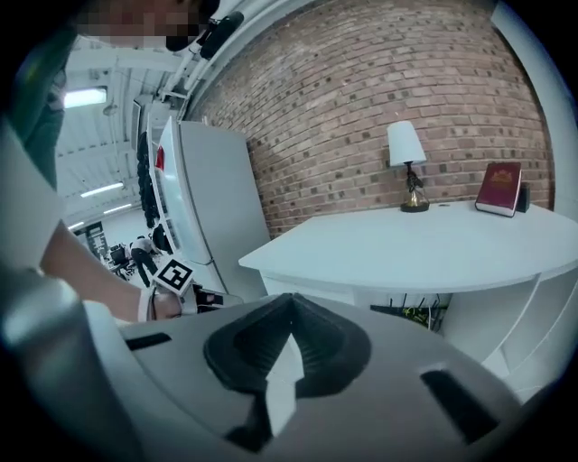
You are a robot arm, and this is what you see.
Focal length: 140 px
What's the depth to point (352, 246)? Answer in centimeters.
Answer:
About 34.5 cm.
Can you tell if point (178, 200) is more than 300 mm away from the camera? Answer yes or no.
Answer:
Yes
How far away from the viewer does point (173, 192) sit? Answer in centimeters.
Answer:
61.3 cm.
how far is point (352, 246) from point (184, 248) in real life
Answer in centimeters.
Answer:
About 100.6 cm apart.
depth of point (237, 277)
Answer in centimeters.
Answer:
About 78.9 cm from the camera.
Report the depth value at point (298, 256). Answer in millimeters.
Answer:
It's 373 mm away.
